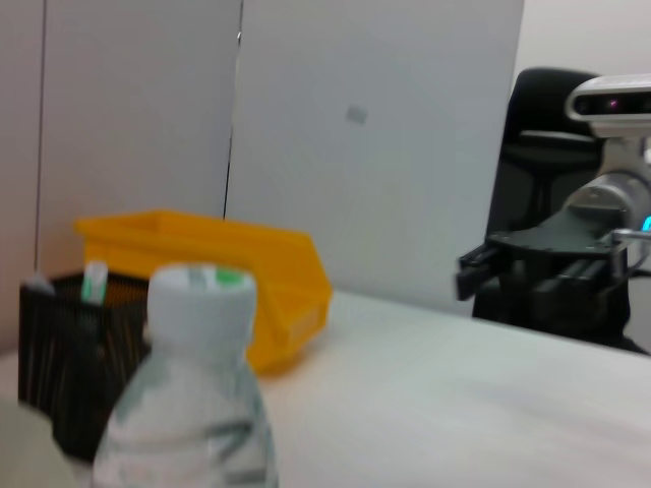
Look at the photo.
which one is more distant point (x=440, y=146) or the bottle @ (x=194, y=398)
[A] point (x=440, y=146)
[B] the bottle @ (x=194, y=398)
A
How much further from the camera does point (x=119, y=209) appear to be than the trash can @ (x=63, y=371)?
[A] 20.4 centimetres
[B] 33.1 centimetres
B
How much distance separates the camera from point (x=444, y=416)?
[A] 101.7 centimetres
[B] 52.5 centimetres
B
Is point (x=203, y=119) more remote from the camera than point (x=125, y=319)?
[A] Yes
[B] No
A
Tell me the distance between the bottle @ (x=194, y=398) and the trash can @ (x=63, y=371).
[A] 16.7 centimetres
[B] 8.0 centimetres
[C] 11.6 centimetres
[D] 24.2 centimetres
D
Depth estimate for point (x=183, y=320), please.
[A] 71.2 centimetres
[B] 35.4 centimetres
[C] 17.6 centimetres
C
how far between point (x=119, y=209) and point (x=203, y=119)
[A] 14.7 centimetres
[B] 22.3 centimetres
B
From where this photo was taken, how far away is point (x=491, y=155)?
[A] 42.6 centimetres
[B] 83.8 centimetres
B
